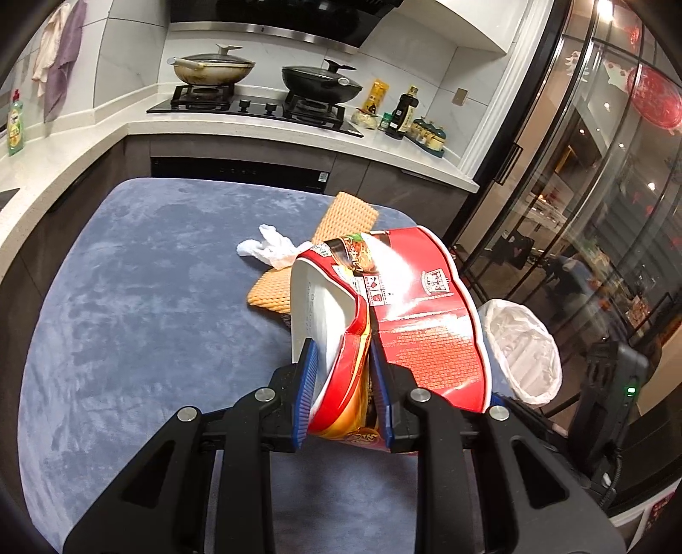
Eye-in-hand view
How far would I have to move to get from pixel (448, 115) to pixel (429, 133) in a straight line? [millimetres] 199
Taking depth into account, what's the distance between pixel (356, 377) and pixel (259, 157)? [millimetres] 760
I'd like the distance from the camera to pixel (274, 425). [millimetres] 69
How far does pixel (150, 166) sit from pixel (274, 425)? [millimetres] 861
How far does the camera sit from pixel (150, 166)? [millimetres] 593
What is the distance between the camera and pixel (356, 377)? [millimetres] 110
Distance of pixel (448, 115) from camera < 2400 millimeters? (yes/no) Yes
